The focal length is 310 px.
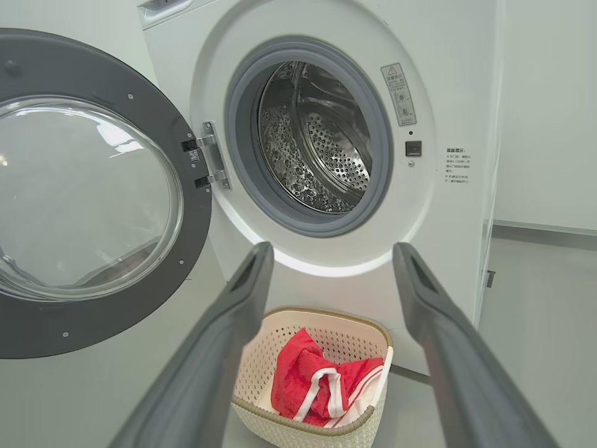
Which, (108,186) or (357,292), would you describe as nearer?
(108,186)

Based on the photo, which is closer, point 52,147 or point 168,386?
point 168,386

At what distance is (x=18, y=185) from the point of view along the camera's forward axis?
40.9 cm

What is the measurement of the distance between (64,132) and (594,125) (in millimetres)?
1167

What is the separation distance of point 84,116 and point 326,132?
1.261 ft

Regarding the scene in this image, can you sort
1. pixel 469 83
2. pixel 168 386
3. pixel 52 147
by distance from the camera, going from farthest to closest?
pixel 52 147 → pixel 469 83 → pixel 168 386

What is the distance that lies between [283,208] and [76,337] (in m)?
0.41

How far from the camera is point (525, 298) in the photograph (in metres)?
0.76

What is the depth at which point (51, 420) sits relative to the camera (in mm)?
690

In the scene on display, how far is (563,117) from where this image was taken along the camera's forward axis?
2.582 feet

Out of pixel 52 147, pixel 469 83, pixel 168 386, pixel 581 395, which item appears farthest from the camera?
pixel 581 395

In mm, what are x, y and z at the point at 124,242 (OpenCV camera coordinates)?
(-277, 29, 502)

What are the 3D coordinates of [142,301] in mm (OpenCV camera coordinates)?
(-275, 137, 548)

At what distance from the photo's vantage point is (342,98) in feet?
1.77

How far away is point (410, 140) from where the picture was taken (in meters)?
0.43

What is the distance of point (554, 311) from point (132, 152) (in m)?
0.98

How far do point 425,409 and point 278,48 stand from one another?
0.69 m

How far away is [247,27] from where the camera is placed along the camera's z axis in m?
0.49

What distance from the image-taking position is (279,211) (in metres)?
0.64

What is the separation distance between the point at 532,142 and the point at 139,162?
1011mm

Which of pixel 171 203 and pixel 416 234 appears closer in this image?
pixel 416 234

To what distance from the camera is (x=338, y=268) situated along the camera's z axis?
1.969 ft

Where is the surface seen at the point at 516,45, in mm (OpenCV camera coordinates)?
(583, -482, 786)
